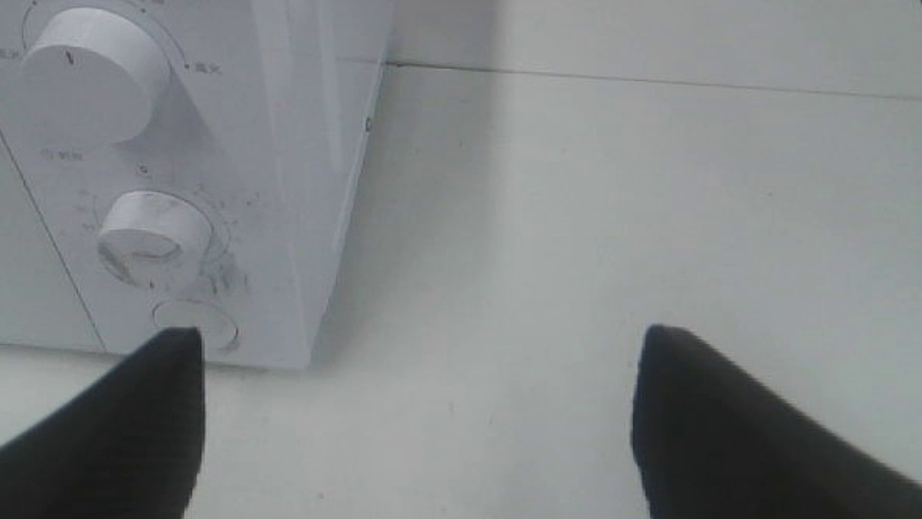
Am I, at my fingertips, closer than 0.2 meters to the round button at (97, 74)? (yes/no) Yes
